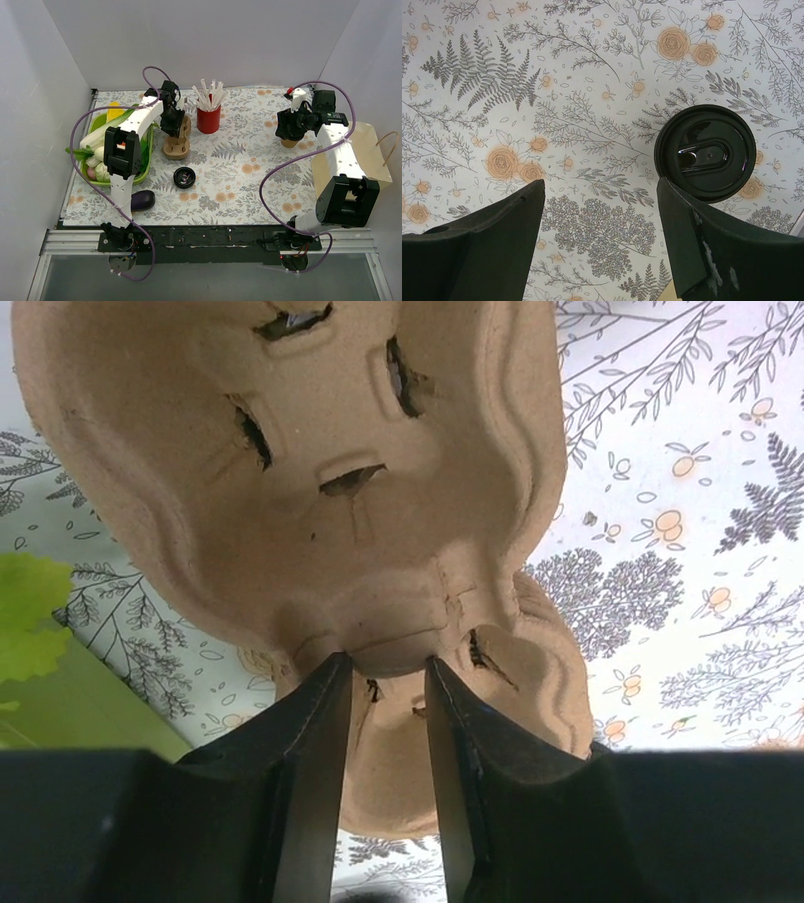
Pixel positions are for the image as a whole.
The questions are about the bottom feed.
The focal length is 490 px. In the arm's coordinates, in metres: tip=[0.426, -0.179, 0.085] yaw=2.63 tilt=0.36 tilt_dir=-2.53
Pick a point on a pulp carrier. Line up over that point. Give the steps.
Pulp carrier: at (288, 464)
Going straight down, the gripper lands at: (387, 665)
Gap right in the picture ≈ -0.024 m
Gap up in the picture ≈ 0.053 m
Picture right, in the arm's axes = (cos(yaw), sin(yaw)) = (cos(2.63), sin(2.63)) = (-0.872, 0.490)
Picture up, in the arm's axes = (-sin(yaw), cos(yaw)) = (-0.490, -0.872)
Move = gap right · picture right + gap up · picture up = -0.024 · (-0.872, 0.490) + 0.053 · (-0.490, -0.872) = (-0.005, -0.058) m
Goal = tip + move = (0.426, -0.179) + (-0.005, -0.058) = (0.421, -0.237) m
Distance to move = √((-0.005)² + (-0.058)²) = 0.058 m
Lined up before moving (within 0.02 m)? 0.058 ≥ 0.02, so no
